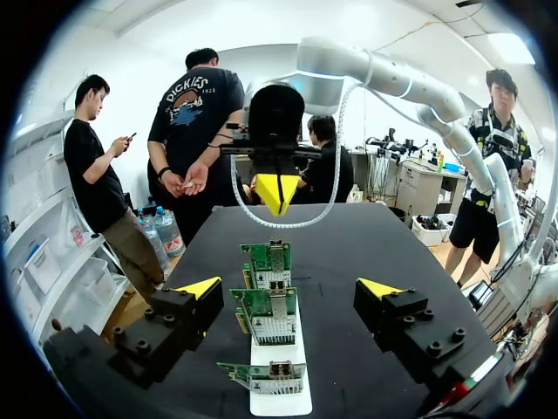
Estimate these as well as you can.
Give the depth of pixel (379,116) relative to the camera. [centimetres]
242.6
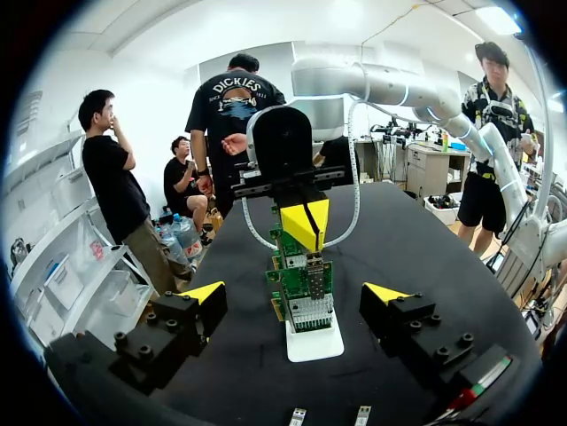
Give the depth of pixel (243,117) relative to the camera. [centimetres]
79.5
